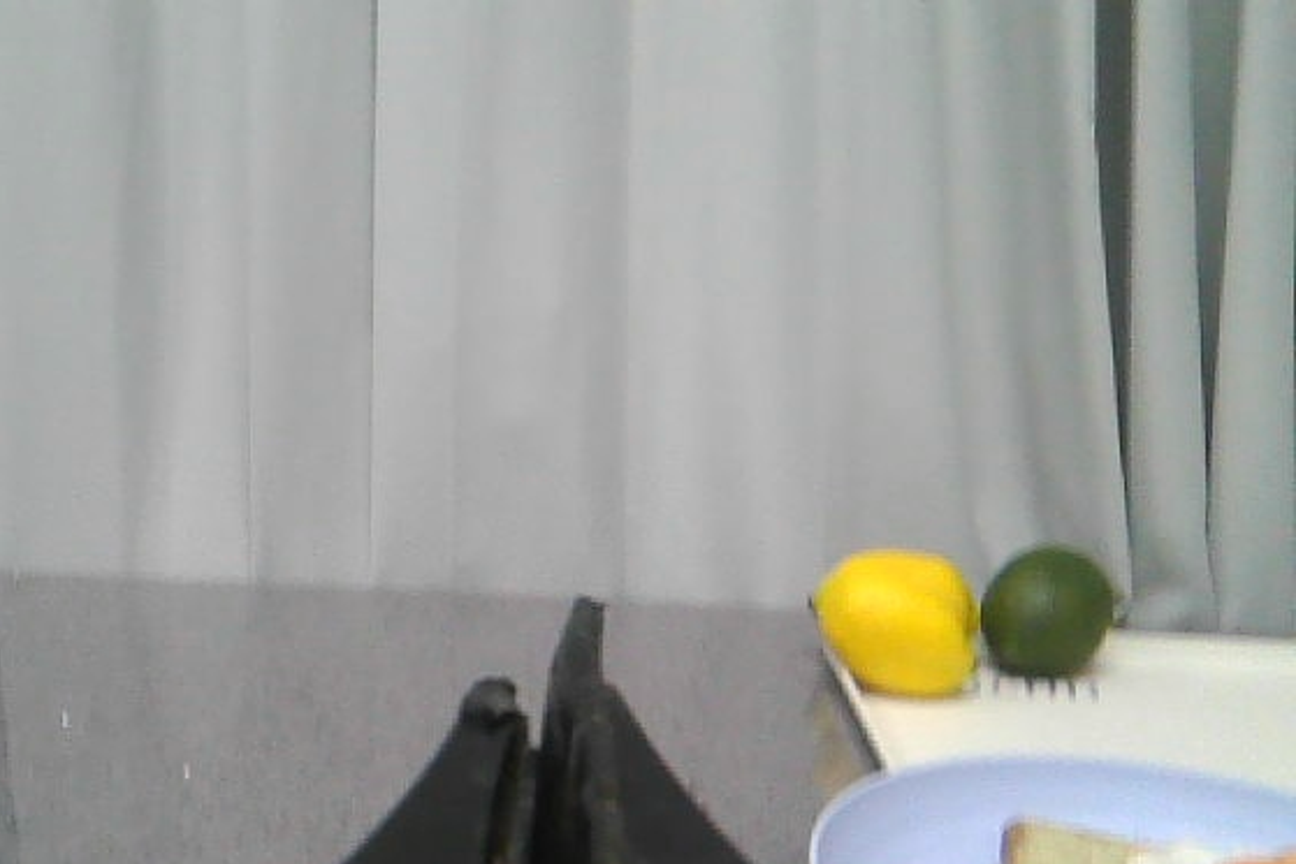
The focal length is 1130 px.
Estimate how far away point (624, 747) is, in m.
0.10
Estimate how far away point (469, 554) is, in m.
0.81
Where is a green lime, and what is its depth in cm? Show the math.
Pixel: (1051, 601)
Edges: (1036, 675), (1057, 547)
Size in the image = √((1057 − 1036)² + (675 − 547)²) = 130 px
Physical size ≈ 7.3 cm
Depth = focal length × physical size ÷ size in the image = 1130 × 7.3 ÷ 130 = 63.5 cm
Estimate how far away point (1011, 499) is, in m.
0.78
